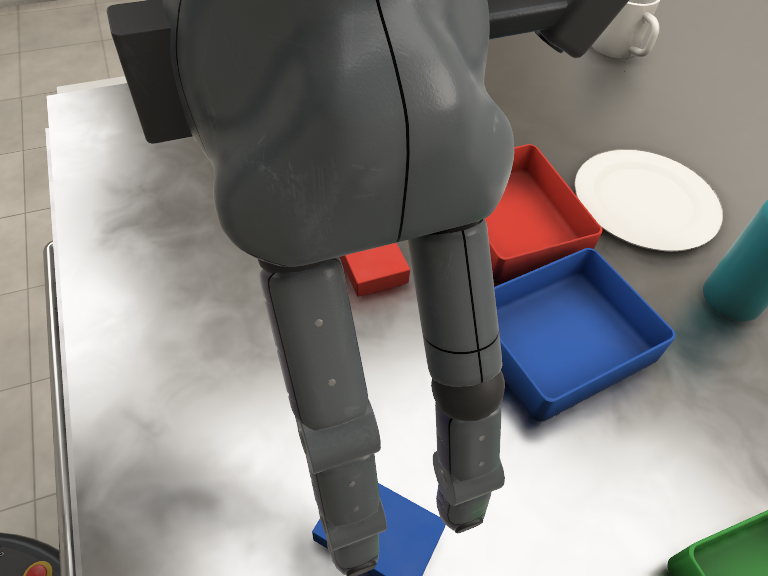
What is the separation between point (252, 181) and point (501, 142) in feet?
0.202

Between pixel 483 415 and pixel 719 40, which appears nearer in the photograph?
pixel 483 415

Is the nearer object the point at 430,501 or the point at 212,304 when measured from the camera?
the point at 430,501

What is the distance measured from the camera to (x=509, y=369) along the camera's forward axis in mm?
569

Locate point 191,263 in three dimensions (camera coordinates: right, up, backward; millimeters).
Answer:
(-211, 27, -664)

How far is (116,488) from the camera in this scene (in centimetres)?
51.0

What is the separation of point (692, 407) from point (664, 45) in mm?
675

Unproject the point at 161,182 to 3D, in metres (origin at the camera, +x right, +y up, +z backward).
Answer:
(-0.272, 0.129, -0.739)

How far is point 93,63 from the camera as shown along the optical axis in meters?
2.425

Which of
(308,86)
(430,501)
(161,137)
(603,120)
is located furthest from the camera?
(603,120)

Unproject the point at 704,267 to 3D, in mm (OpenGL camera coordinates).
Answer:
(369, 24, -696)

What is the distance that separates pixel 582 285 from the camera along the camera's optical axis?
66.7 centimetres

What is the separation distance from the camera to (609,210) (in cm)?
73.8

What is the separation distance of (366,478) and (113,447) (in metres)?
0.425

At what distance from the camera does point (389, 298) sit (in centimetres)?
64.7

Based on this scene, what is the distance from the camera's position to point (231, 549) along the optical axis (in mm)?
485

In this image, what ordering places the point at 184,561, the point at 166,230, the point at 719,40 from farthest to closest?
1. the point at 719,40
2. the point at 166,230
3. the point at 184,561

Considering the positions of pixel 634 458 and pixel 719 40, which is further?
pixel 719 40

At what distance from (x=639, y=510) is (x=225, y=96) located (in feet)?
1.696

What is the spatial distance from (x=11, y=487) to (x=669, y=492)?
1.427 m

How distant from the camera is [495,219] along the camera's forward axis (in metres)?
0.723

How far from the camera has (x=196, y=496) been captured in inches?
20.06

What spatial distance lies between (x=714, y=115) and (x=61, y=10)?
9.103 ft
